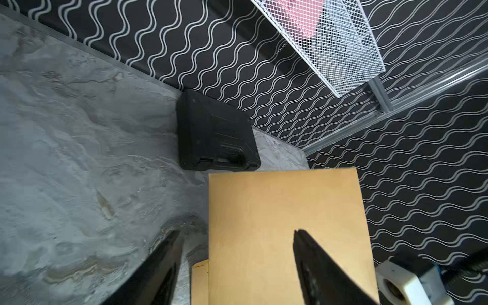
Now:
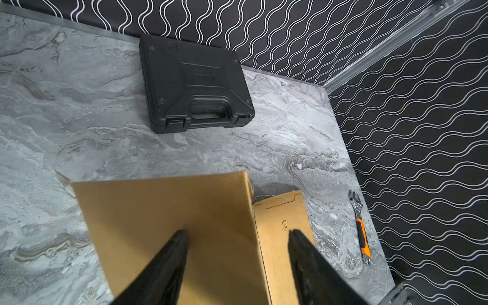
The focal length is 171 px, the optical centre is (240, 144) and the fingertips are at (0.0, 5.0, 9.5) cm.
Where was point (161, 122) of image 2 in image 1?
[195, 160]
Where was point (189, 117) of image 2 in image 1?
[215, 159]
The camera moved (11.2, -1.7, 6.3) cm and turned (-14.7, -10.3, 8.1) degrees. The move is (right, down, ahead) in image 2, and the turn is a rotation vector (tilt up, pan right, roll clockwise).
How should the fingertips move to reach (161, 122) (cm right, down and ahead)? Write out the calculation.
In image 1: (195, 160)
Lens distortion: small
Without the rotation = (195, 160) rotated by (14.7, 10.3, -8.1) degrees = (226, 120)
Disparity in x = 226 - 161 = 65 px
Pixels from centre = 226 - 240 = -14 px
Depth = (focal length × move right - pixels from centre × move ahead) / disparity = (171 × 11.2 - (-14) × 6.3) / 65 = (1915.2 - (-88.2)) / 65 = 2003.4 / 65 = 30.8 cm
Right of the camera ≈ -14.3 cm
Down from the camera ≈ -3.8 cm
From the fingertips = (right, down, depth) - fingertips = (-14.3, -3.8, 30.8) - (0.0, 5.0, 9.5) = (-14.3, -8.8, 21.3) cm
Would closing now pinch that exact spot? no
